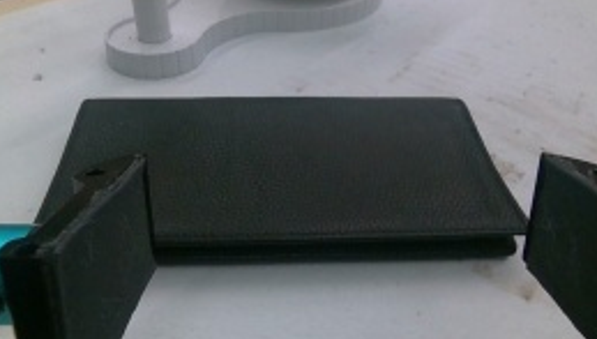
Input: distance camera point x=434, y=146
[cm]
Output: It's about 23 centimetres away.
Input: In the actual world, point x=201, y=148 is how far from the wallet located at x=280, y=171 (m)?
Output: Looks like 0.04 metres.
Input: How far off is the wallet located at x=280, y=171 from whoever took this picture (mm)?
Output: About 212 millimetres from the camera.
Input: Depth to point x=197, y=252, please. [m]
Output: The depth is 0.19 metres.
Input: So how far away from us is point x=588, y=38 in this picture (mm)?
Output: 376 millimetres, roughly.
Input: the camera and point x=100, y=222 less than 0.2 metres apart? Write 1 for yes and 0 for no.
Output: 1
